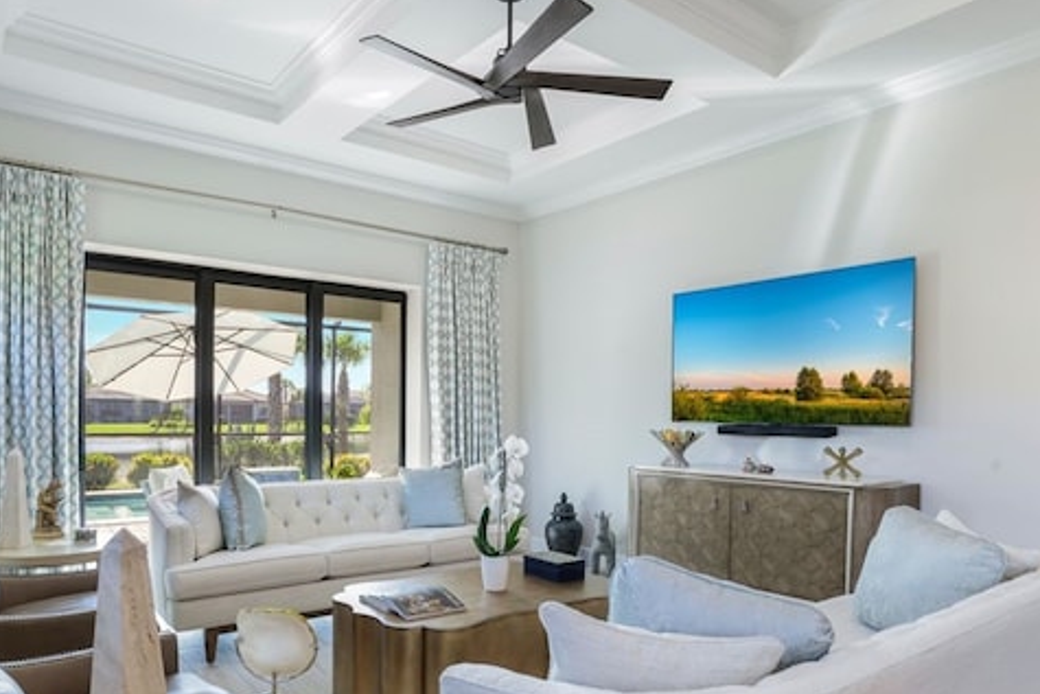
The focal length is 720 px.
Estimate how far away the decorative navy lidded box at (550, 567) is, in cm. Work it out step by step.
Opposite edges: (522, 562), (585, 572)
Actual size: about 27.5 cm
Size in pixels = sqrt((585 - 522)^2 + (572 - 562)^2) = 64 px
Depth = focal length * actual size / size in pixels = 720 * 27.5 / 64 = 309.4 cm
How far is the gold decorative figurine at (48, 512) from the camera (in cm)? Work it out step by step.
Opposite edges: (52, 477), (52, 539)
Actual size: about 28.8 cm
Size in pixels = 539 - 477 = 62 px
Depth = focal length * actual size / size in pixels = 720 * 28.8 / 62 = 334.5 cm
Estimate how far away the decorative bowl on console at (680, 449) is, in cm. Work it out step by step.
Opposite edges: (650, 433), (703, 433)
Actual size: about 33.2 cm
Size in pixels = 703 - 650 = 53 px
Depth = focal length * actual size / size in pixels = 720 * 33.2 / 53 = 451.0 cm
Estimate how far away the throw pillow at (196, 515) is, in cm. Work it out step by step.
Opposite edges: (189, 482), (202, 557)
Actual size: about 39.3 cm
Size in pixels = sqrt((202 - 189)^2 + (557 - 482)^2) = 76 px
Depth = focal length * actual size / size in pixels = 720 * 39.3 / 76 = 372.3 cm
